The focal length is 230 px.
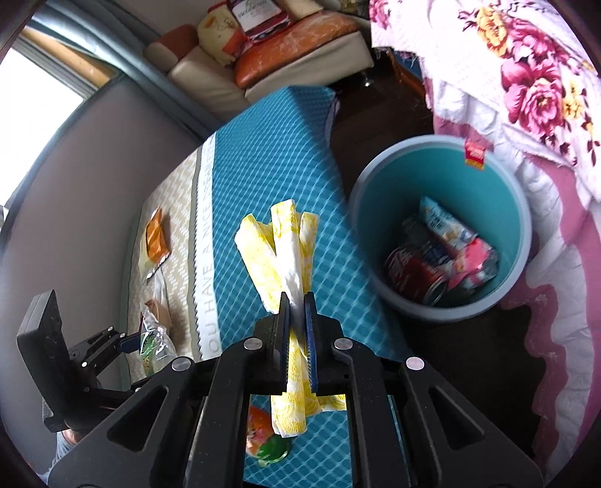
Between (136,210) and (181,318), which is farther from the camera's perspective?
(136,210)

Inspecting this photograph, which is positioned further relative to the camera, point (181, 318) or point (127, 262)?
point (127, 262)

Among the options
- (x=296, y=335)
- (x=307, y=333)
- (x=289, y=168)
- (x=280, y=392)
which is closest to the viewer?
(x=280, y=392)

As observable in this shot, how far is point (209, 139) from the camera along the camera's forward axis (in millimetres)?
470

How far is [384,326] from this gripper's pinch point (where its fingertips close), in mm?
89

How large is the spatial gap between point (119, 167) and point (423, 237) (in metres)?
0.953

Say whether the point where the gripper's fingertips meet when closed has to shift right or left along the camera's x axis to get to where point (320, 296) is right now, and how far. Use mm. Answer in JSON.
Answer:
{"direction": "right", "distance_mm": 21}

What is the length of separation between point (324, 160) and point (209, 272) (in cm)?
21.0

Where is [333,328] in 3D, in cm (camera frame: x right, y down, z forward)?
(1.6, 3.6, 9.1)

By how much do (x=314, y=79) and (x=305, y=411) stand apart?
3.858 ft

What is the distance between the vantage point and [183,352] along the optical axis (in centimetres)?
27.3

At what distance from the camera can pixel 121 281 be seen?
1.732 feet

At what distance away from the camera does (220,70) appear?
2.917ft

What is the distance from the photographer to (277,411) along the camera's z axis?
97 millimetres

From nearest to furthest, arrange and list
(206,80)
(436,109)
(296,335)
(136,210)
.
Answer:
1. (296,335)
2. (436,109)
3. (136,210)
4. (206,80)

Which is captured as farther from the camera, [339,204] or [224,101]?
[224,101]

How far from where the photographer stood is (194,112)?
2.981ft

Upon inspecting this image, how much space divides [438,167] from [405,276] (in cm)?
17.1

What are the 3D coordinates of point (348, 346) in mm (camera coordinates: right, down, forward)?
(18, 37, 74)

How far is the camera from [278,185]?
28.9cm

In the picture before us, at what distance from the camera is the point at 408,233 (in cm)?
37.0

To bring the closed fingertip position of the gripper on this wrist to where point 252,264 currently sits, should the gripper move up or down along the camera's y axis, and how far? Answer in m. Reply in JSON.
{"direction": "up", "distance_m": 0.023}

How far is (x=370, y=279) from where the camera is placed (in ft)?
0.633

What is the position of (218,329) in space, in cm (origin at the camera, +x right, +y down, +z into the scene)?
(-9.4, 10.5, 25.4)

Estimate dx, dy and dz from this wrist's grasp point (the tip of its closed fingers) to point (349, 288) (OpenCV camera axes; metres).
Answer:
(0.045, 0.004, 0.065)

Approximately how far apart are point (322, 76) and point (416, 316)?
1.103 metres

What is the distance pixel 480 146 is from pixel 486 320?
14.59 inches
